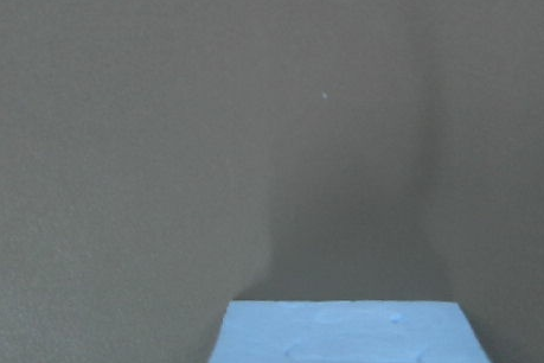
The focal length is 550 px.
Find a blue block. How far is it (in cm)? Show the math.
Position in the image: (351, 350)
Opposite edges: (213, 352), (482, 352)
Span in the image = 482 - 213 = 269 px
Actual span: about 6.0 cm
Depth = focal length * actual span / span in the image = 550 * 6.0 / 269 = 12.3 cm
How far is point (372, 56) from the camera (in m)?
0.147
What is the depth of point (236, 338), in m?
0.129
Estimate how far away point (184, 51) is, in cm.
14.9
